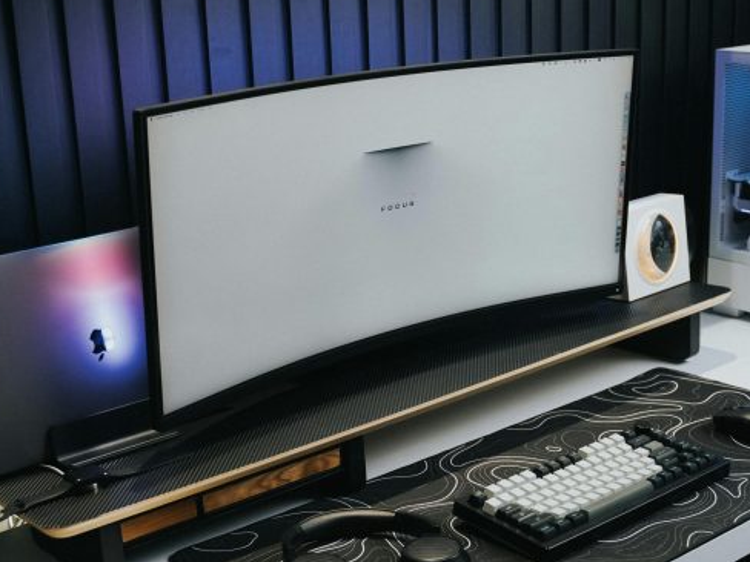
In this picture, how far from the camera is the white mechanical keyboard at pixel <590, 490>? Round it. Tell me briefly.
Depth: 2.4 m.
Guess how far the point at <721, 5> is from the lens. Round it. Tell me briefly.
About 3.1 m.
Does the point at <552, 482> fall at a range of less than 1.1 m from the camera?
no
Estimate depth: the curved ultrawide monitor at pixel <372, 214>. Round it. Tell me briefly.
Around 2.5 m.
Is the point at <103, 22> more distant from the camera than 5 m?
no
